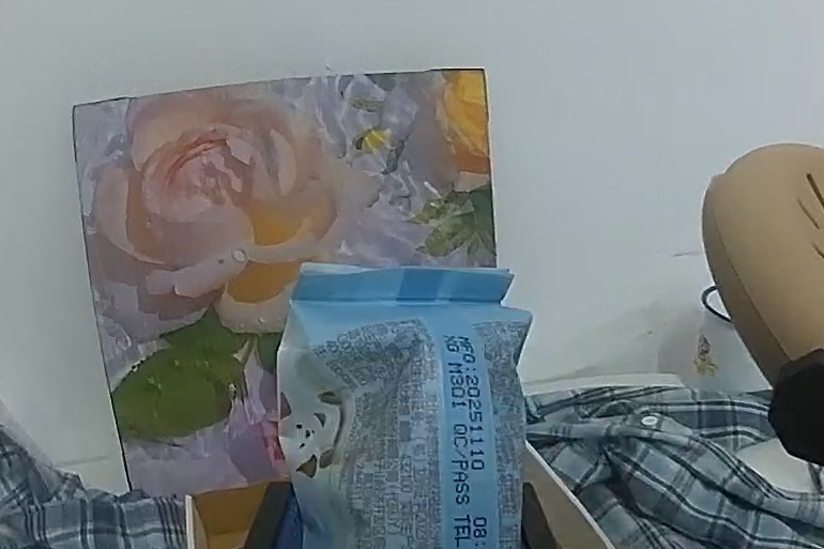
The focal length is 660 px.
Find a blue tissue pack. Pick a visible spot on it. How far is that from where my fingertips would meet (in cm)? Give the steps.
Where the fingertips would meet: pixel (399, 502), depth ≈ 13.1 cm
Blue tissue pack: pixel (402, 402), depth ≈ 9.5 cm
Forward = object depth - fingertip depth = 9.5 - 13.1 = -3.6 cm
Right of the fingertips ≈ 0.1 cm
Down from the fingertips ≈ -2.4 cm
Distance = sqrt(forward^2 + right^2 + down^2) = sqrt((-3.6)^2 + 0.1^2 + (-2.4)^2) = 4.3 cm
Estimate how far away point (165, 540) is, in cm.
40.3
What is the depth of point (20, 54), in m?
0.38
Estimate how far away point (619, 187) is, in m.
0.56
